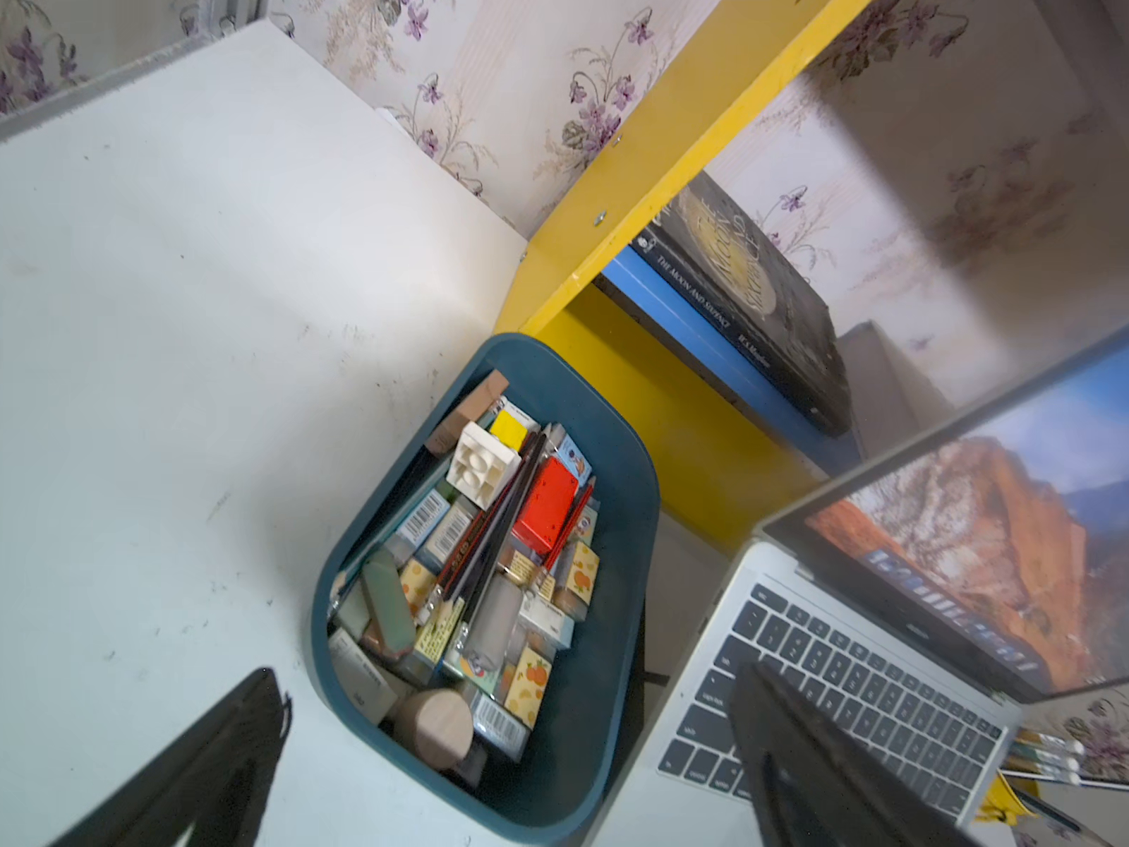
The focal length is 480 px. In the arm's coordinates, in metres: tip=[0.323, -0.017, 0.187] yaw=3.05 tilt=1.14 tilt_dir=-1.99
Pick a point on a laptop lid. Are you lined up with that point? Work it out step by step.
Laptop lid: at (1009, 539)
Going straight down, the gripper lands at: (337, 714)
Offset right in the image ≈ 0.250 m
Offset up in the image ≈ 0.065 m
Image right, in the arm's axes = (cos(yaw), sin(yaw)) = (cos(3.05), sin(3.05)) = (-0.996, 0.091)
Image up, in the arm's axes = (-sin(yaw), cos(yaw)) = (-0.091, -0.996)
Move = offset right · image right + offset up · image up = 0.250 · (-0.996, 0.091) + 0.065 · (-0.091, -0.996) = (-0.255, -0.042) m
Goal = tip + move = (0.323, -0.017) + (-0.255, -0.042) = (0.068, -0.059) m
Distance to move = √((-0.255)² + (-0.042)²) = 0.258 m
Lined up (within 0.02 m)? 0.258 ≥ 0.02, so no
